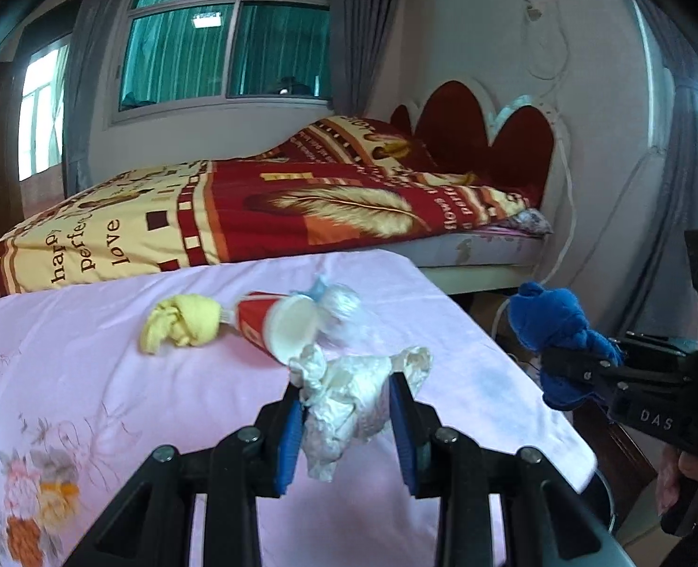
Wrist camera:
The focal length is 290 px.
From the lens, the pink floral sheet seen at [119, 410] is about twenty centimetres away.
The z-distance from the camera to the crumpled white paper wad seen at [350, 400] is eleven centimetres.
The estimated depth of the tipped red paper cup seen at [280, 323] from the camera is twenty-seven centimetres.
